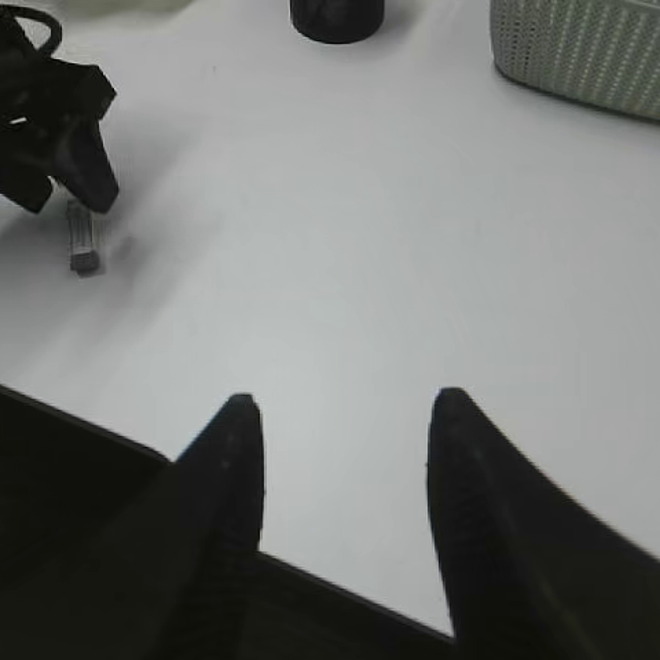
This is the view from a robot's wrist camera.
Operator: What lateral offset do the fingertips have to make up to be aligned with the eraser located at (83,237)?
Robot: left by 14.8 centimetres
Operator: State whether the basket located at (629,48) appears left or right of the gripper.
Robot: right
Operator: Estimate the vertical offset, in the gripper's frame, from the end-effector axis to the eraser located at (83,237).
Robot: down by 5.3 centimetres
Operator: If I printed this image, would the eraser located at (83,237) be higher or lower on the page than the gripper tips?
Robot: higher
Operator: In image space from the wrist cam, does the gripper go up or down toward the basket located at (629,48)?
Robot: up
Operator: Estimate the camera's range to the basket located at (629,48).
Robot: around 42.1 centimetres
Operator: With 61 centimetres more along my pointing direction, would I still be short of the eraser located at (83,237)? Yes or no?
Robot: no
